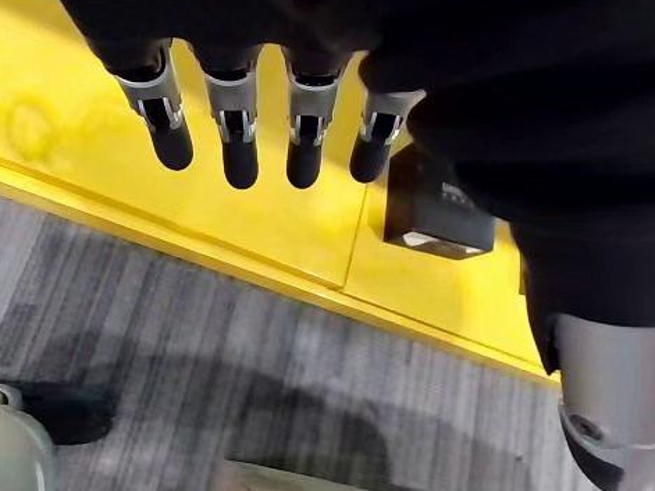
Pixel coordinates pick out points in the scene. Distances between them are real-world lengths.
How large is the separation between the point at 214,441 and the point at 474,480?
0.429 metres

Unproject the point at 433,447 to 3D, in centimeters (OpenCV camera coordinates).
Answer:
(16.6, 31.6, 66.5)

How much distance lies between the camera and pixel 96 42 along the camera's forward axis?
88mm

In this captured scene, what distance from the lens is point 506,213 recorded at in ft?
0.270

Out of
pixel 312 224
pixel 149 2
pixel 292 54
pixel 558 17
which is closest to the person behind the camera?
pixel 558 17

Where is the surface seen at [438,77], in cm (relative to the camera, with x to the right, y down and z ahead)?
(1.8, -2.7, 6.8)

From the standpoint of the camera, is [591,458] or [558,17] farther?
[591,458]

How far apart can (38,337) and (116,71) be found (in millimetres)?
493

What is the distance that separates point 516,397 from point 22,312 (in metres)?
0.760

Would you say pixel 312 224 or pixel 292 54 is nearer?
pixel 292 54

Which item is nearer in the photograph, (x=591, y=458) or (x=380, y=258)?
(x=591, y=458)

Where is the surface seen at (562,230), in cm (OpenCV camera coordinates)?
(4.3, -0.3, 7.8)

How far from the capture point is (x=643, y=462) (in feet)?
0.593

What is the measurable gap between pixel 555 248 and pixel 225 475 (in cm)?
56.1

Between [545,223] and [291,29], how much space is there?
6.1 cm

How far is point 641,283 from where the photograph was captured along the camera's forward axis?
9.1cm

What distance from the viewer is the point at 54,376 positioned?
486 millimetres

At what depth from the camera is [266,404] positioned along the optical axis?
22.56 inches

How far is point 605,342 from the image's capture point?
120 mm

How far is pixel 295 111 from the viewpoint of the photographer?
0.499 feet

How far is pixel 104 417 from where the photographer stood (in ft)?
1.635

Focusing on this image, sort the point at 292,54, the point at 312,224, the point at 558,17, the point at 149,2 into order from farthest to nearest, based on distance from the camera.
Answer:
the point at 312,224 → the point at 292,54 → the point at 149,2 → the point at 558,17

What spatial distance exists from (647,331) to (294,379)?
530 millimetres
